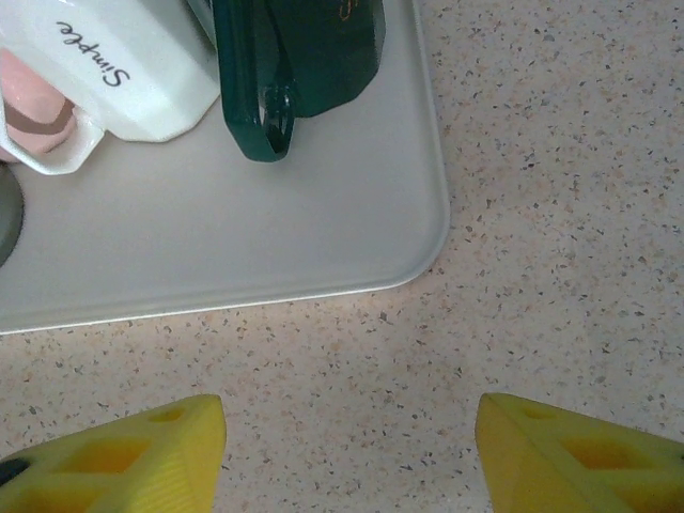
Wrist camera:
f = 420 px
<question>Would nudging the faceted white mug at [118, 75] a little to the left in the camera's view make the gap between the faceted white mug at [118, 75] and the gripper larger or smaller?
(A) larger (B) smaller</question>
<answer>(A) larger</answer>
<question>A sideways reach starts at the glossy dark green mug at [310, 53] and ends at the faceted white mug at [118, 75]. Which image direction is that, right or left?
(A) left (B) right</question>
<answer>(A) left</answer>
